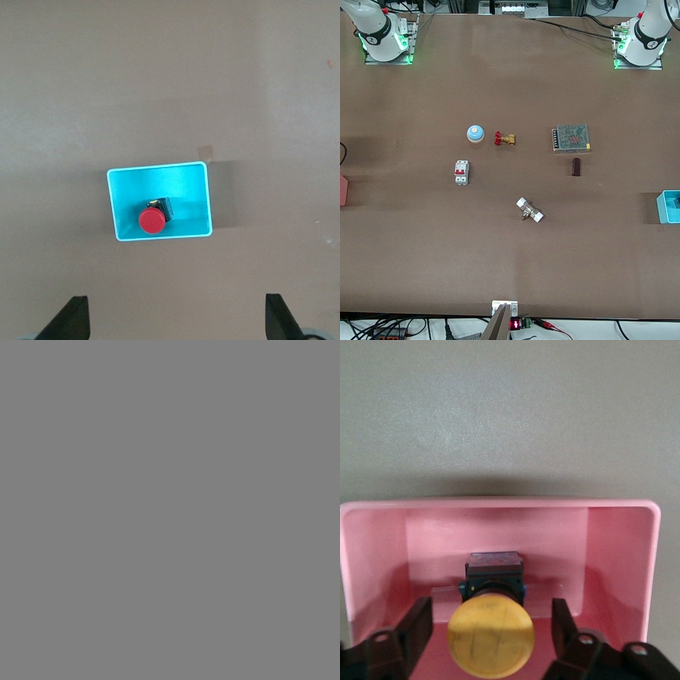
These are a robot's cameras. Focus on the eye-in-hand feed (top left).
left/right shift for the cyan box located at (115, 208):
4.4 in left
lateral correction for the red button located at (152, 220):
left
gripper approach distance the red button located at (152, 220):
10.6 in
